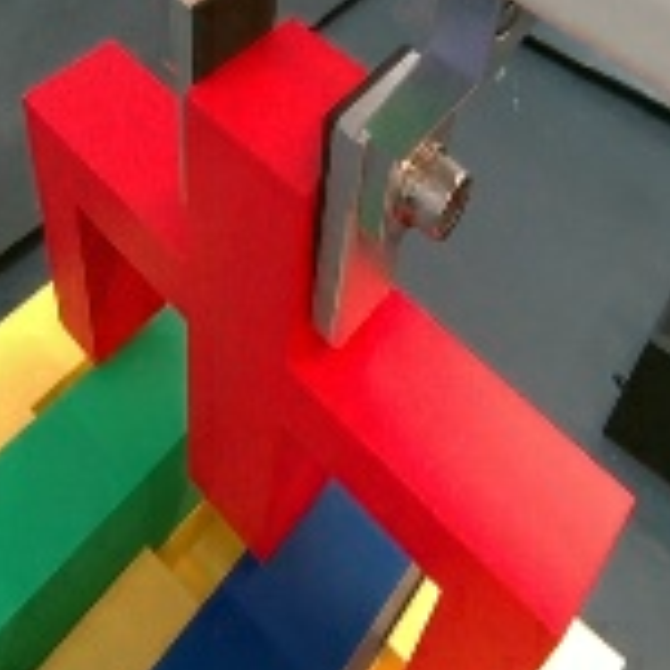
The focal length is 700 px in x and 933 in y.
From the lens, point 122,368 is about 22.3 cm away.
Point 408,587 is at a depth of 21.3 cm.
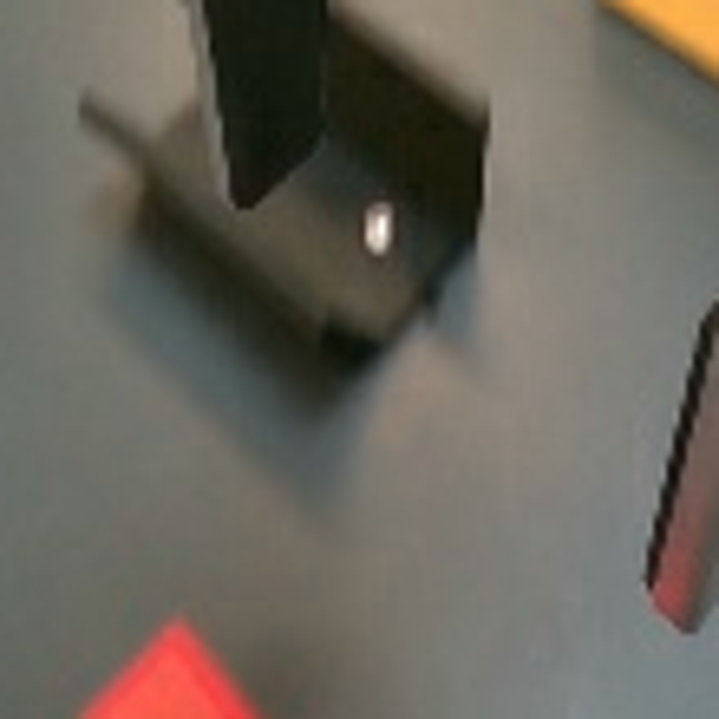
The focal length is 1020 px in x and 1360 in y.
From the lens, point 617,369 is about 36.6 cm away.
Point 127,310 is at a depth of 38.5 cm.
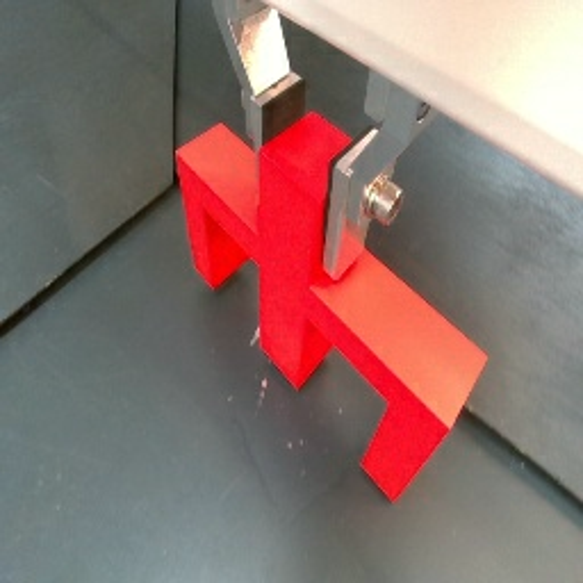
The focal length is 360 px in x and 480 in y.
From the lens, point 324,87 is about 22.9 cm away.
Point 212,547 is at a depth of 16.4 cm.
